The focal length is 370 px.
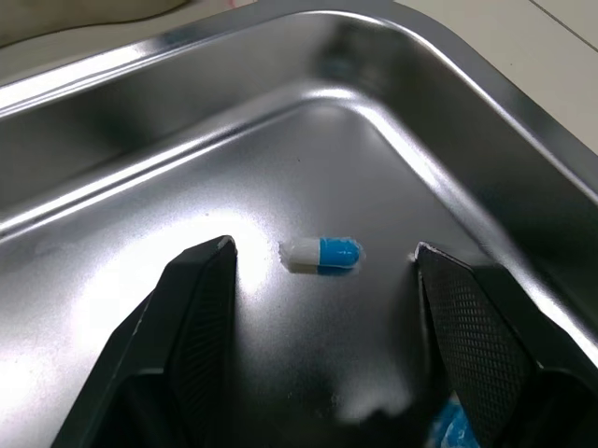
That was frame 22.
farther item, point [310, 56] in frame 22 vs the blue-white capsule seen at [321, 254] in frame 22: point [310, 56] in frame 22
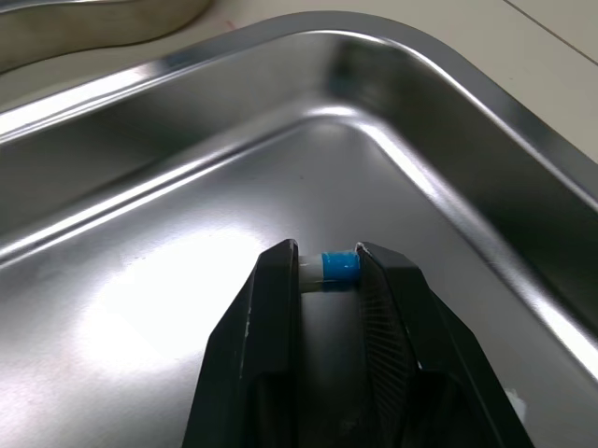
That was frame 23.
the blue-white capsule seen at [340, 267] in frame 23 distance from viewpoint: 99 mm
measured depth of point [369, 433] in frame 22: 86 mm
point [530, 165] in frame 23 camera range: 98 mm
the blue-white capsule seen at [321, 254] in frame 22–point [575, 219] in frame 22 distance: 67 mm
